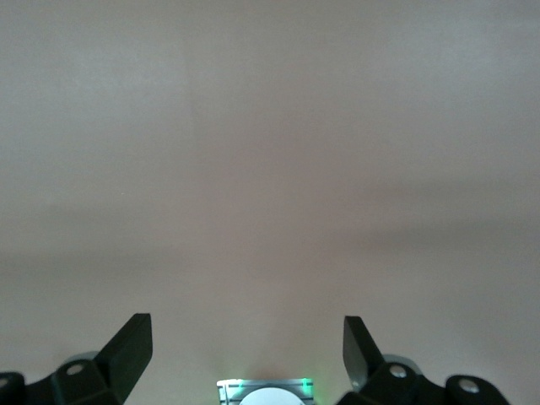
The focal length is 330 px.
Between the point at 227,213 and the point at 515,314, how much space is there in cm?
56.9

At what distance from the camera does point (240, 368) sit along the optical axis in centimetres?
66.4

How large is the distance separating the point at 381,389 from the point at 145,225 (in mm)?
555

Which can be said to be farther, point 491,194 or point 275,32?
point 491,194

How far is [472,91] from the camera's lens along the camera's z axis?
1.661 feet

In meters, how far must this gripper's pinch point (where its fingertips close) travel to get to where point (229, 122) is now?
0.420

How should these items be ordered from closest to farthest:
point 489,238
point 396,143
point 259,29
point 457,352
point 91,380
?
point 91,380 < point 259,29 < point 396,143 < point 489,238 < point 457,352

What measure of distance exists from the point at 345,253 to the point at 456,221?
198 millimetres

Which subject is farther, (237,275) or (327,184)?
(237,275)

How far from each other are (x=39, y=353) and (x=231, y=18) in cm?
74.9

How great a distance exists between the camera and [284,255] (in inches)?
23.31

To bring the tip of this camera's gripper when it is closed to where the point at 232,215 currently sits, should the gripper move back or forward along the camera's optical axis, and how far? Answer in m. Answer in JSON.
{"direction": "forward", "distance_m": 0.411}

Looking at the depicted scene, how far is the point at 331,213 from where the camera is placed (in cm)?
56.8

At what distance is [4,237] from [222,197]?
0.420m

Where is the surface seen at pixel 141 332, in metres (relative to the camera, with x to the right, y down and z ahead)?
(-0.056, 0.055, 0.138)

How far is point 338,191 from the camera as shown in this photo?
557mm

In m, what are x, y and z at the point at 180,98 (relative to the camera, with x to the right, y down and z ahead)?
(-0.147, -0.170, 0.524)

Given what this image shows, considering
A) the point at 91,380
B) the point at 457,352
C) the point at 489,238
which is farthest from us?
the point at 457,352

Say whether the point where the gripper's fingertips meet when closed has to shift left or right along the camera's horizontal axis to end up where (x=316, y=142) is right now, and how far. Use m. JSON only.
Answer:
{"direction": "right", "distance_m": 0.084}

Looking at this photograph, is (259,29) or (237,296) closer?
(259,29)

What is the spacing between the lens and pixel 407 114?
1.703 feet

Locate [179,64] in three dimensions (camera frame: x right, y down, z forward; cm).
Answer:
(-14.6, -21.9, 51.1)

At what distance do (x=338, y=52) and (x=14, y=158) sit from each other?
1.879 feet

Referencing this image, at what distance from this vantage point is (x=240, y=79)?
0.514 metres

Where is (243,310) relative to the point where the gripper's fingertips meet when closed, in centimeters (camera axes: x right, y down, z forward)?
(-4.4, 14.6, 46.3)

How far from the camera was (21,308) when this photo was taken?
643 mm

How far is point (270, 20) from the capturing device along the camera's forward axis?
48.9cm
